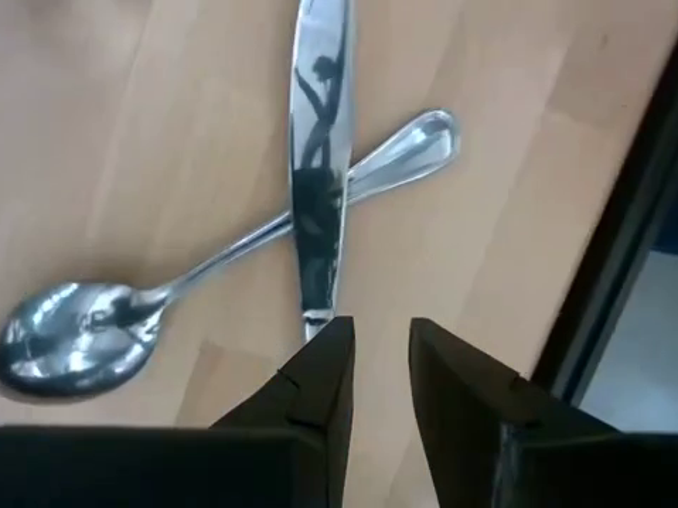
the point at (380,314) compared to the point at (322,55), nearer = The point at (322,55).
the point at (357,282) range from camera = 18.3 cm.
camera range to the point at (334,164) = 16.3 cm.
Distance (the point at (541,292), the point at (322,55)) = 13.9 cm.
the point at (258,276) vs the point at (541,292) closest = The point at (258,276).
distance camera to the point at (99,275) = 15.7 cm.
